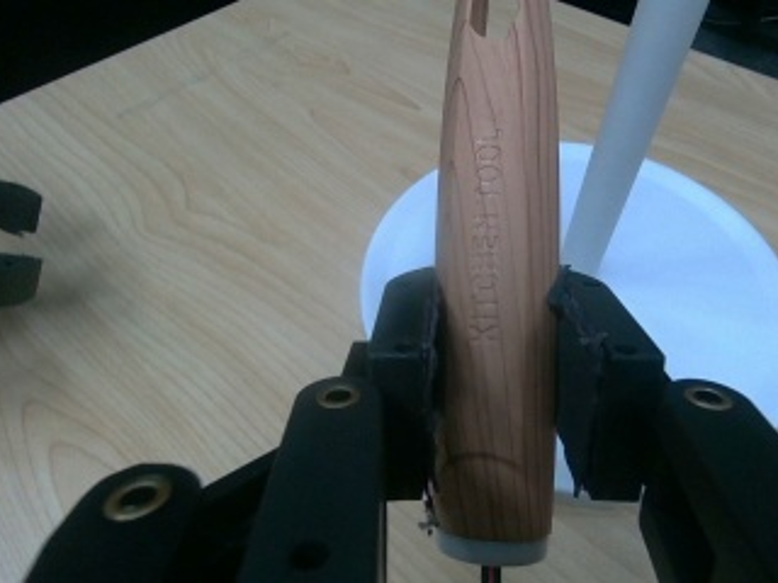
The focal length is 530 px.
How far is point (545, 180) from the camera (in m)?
0.09
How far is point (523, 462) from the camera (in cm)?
9.0
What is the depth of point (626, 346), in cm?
7.6
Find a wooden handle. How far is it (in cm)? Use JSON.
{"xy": [497, 244], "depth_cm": 9.1}
